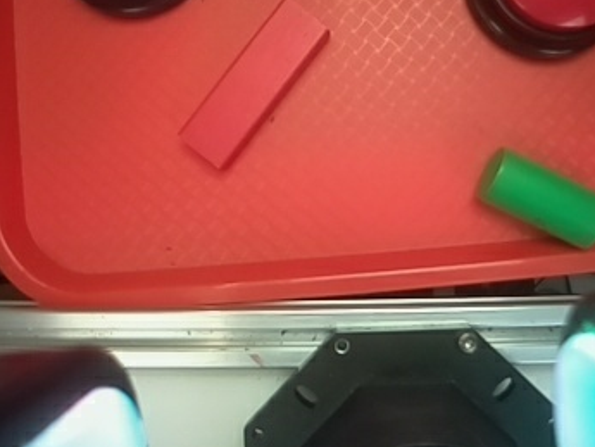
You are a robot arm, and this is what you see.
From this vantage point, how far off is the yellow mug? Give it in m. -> I don't see a yellow mug.
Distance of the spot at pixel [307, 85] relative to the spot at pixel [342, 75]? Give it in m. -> About 0.019 meters.
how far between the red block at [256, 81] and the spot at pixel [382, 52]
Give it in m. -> The distance is about 0.068 meters.
